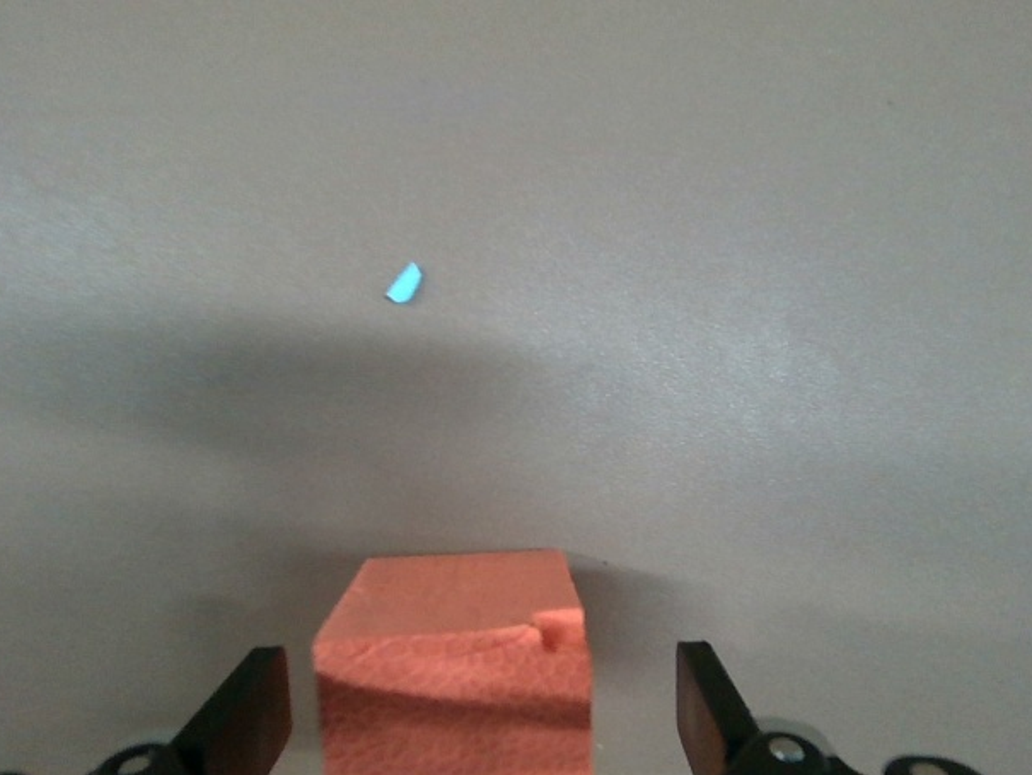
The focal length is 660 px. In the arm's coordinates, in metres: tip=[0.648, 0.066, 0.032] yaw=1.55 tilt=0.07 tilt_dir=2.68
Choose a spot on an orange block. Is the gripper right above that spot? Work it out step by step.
Orange block: pixel (452, 692)
Going straight down, the gripper lands at: (484, 652)
Error right in the image ≈ -0.006 m
Error up in the image ≈ -0.001 m
Image right, in the arm's axes = (cos(yaw), sin(yaw)) = (cos(1.55), sin(1.55)) = (0.021, 1.000)
Image up, in the arm's axes = (-sin(yaw), cos(yaw)) = (-1.000, 0.021)
Move = error right × image right + error up × image up = -0.006 × (0.021, 1.000) + (-0.001) × (-1.000, 0.021) = (0.001, -0.006) m
Target = tip + move = (0.648, 0.066) + (0.001, -0.006) = (0.649, 0.060) m
Length of the move = √(0.001² + (-0.006)²) = 0.006 m
Lined up (within 0.02 m)? 0.006 < 0.02, so yes
